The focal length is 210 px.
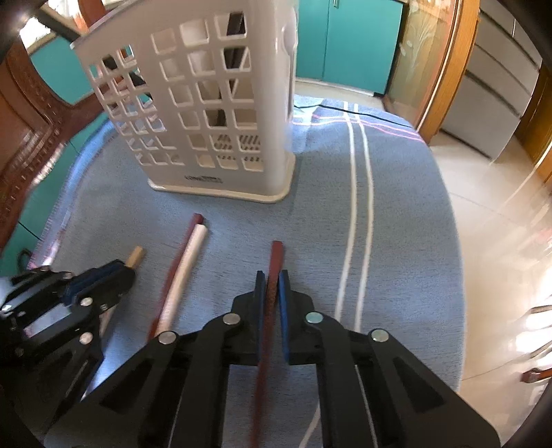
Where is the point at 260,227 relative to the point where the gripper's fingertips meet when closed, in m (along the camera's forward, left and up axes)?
(0.017, 0.010, 0.034)

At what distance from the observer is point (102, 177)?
176 mm

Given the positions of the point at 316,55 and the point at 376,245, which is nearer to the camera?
the point at 376,245

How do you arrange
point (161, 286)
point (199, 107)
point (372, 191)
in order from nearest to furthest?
point (199, 107), point (161, 286), point (372, 191)

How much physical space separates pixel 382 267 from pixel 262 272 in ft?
0.253

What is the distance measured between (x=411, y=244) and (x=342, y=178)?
7.4cm

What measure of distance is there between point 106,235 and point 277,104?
0.176 meters

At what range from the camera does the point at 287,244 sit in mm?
138

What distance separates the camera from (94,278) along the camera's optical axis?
9.6 cm

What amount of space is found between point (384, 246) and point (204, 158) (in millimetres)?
136

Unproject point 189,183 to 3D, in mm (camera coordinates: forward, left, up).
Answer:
(161, 68, 32)

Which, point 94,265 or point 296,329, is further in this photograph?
point 94,265

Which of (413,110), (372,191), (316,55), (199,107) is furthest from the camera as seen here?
(316,55)

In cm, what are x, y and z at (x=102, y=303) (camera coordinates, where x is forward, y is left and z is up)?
(9.0, 10.3, -4.8)

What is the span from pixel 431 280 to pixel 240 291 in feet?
0.418

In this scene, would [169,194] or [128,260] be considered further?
[169,194]

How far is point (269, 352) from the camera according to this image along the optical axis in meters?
0.103

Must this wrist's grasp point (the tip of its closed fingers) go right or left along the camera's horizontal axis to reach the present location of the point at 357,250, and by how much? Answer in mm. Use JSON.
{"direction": "right", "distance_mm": 54}

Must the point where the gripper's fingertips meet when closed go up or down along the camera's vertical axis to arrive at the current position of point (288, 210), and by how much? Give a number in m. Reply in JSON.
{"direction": "up", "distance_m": 0.046}

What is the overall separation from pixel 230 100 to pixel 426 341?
0.586 feet

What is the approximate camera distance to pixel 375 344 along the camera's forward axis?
0.200 feet

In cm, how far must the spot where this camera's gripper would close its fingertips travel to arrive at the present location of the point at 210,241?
5.2

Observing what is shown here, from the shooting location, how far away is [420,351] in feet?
0.293

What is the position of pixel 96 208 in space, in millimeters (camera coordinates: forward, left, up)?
(160, 181, 15)

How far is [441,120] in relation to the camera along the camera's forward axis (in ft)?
2.294

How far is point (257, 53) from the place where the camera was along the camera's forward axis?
0.222 ft

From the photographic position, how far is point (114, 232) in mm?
150
